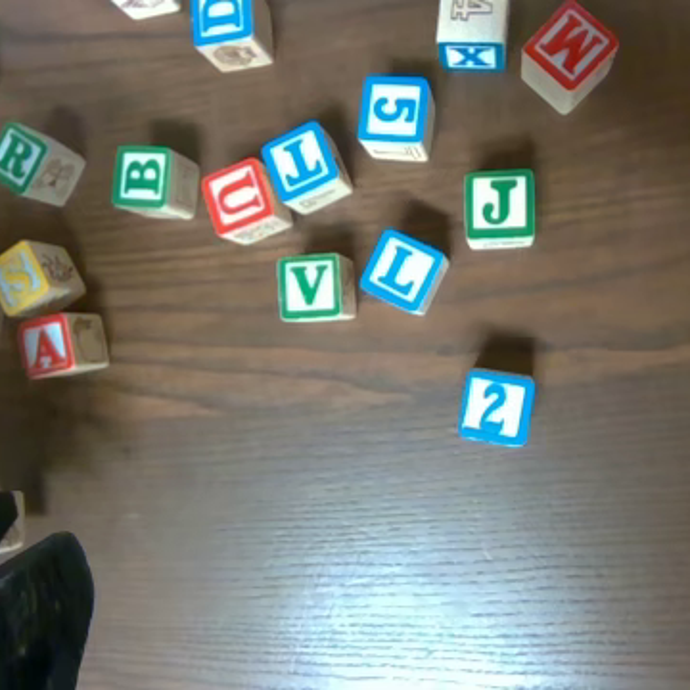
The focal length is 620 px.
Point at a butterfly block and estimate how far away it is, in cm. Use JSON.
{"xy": [62, 342], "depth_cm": 31.4}
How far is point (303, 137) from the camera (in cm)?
28.9
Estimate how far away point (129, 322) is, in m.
0.341
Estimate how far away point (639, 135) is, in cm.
29.1
